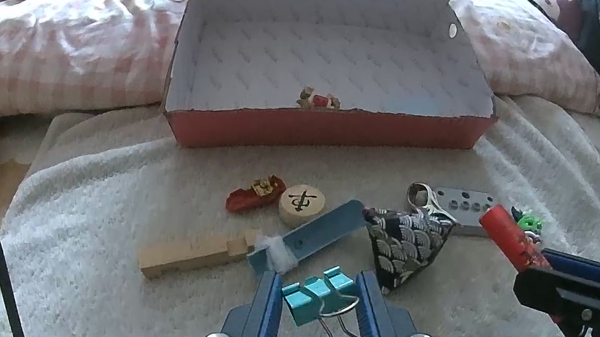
Query: If the patterned pouch were shoved sideways into the lighter, which side of the patterned pouch would take the hit, left or right, as the camera sees it?
1) left
2) right
Result: 2
Query: To push the lighter off the farther of the photo's left and right edges, which side of it do I poke, right or left?
1) left
2) right
Result: 2
Query: Should a planner that only sees the left half of the picture be able to grasp the patterned pouch?
1) yes
2) no
Result: 2
Query: If you swept your eyes down from the top edge of the picture, which of the blue blade or the teal binder clip would you come to first?
1) the blue blade
2) the teal binder clip
Result: 1
Query: In a camera frame with z pointing forward, is the z-offset from the lighter to the red charm positive or negative?
1) negative
2) positive
Result: 2
Query: Suppose a depth sensor read the teal binder clip as exactly as far away as the round wooden disc, and the reading for the round wooden disc was accurate. Was the reading for the teal binder clip too low or too high?
1) too high
2) too low
Result: 1
